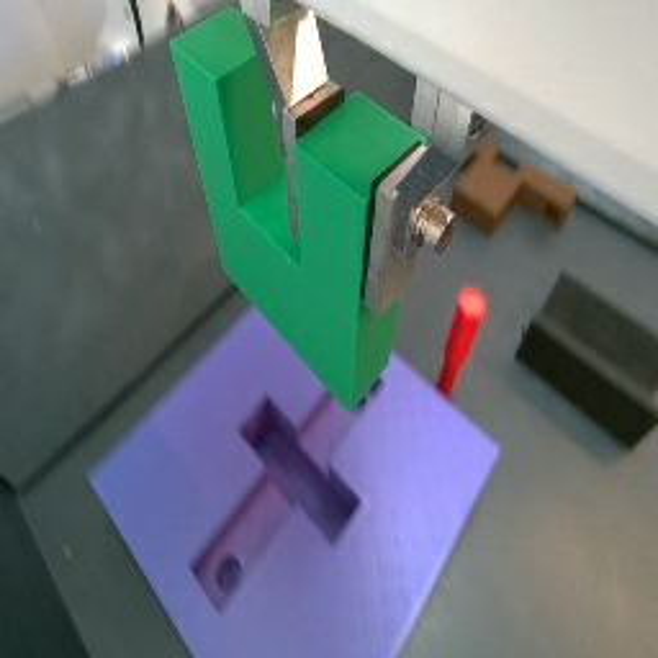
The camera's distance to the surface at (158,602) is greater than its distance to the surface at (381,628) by 56 mm.
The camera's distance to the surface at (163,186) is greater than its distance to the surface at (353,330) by 265 mm.
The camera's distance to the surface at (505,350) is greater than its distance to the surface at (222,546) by 124 mm.
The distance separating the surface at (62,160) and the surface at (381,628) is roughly 399 mm.
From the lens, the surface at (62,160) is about 369 mm away.
